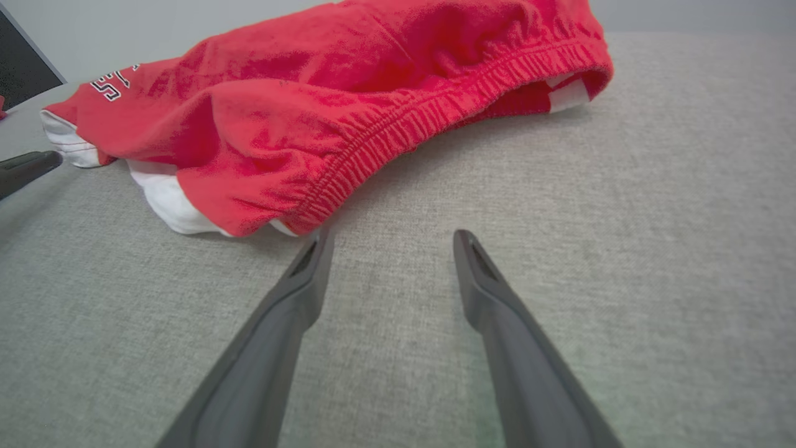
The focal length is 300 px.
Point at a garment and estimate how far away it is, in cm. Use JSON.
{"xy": [252, 125], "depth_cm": 11.6}
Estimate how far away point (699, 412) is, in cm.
7.6
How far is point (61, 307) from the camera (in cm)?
12.7
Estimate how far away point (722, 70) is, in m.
0.187
